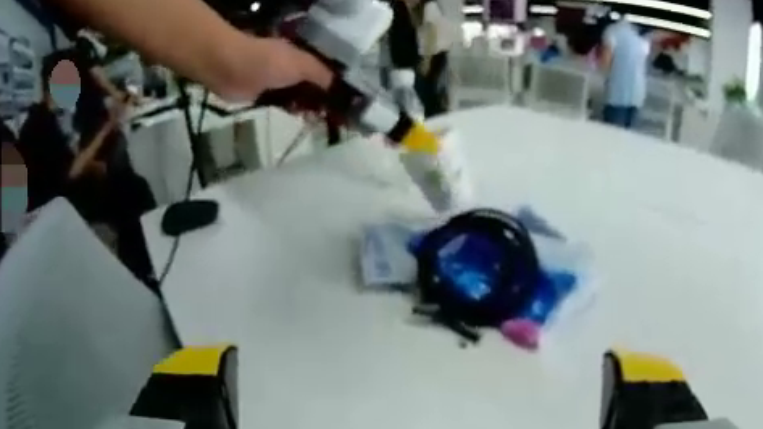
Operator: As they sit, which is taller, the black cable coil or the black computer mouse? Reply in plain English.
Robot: The one that's taller is the black cable coil.
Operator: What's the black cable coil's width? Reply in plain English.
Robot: The width across the black cable coil works out to 10.7 centimeters.
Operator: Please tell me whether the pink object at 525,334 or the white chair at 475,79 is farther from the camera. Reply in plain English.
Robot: Of the pink object at 525,334 and the white chair at 475,79, the one farther from the camera is the white chair.
